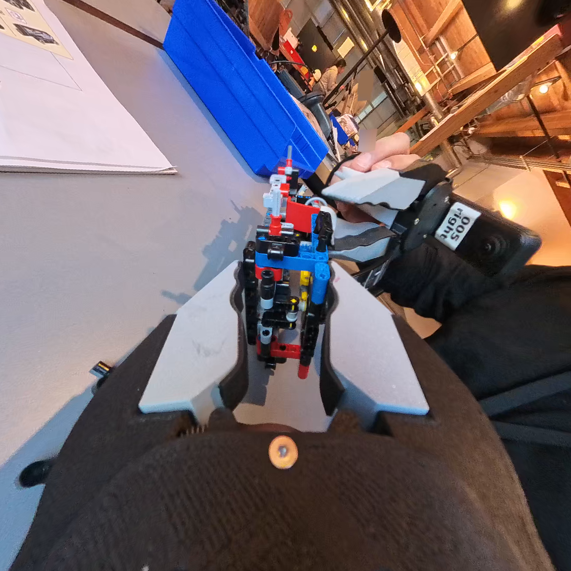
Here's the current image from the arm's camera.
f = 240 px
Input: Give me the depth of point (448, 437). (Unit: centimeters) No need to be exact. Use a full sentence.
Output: Relative to the camera, point (448, 437) sits at a depth of 6 centimeters.
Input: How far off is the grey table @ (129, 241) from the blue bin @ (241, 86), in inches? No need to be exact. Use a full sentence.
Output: A straight line from the blue bin @ (241, 86) to the grey table @ (129, 241) would be 13 inches long.
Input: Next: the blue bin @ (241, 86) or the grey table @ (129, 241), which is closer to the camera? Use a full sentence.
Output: For the blue bin @ (241, 86) versus the grey table @ (129, 241), closer to the camera is the grey table.
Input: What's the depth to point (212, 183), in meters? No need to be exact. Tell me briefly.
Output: Point (212, 183) lies at roughly 0.30 meters from the camera.
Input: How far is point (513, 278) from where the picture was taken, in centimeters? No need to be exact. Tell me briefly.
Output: Point (513, 278) has a depth from the camera of 35 centimeters.
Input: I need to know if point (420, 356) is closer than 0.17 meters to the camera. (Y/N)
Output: Y
